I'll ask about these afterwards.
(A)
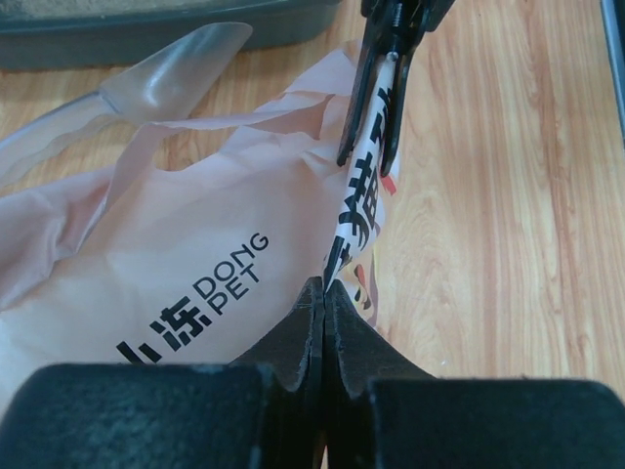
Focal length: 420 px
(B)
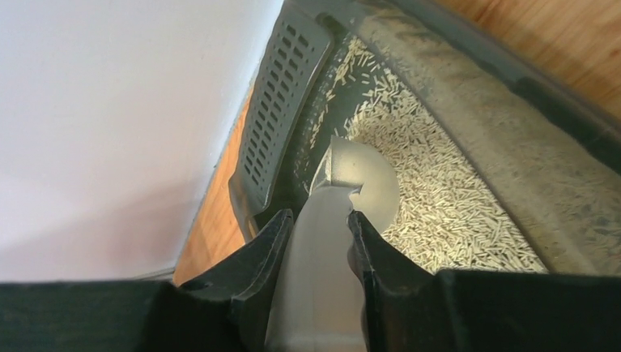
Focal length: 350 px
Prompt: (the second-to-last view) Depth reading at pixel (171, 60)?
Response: 30.1 centimetres

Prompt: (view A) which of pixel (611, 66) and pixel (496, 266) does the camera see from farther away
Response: pixel (611, 66)

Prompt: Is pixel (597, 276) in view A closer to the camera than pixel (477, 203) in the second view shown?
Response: no

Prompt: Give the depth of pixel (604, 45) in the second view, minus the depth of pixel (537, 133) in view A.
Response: -18.6 centimetres

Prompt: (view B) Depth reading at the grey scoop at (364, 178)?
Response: 17.8 centimetres

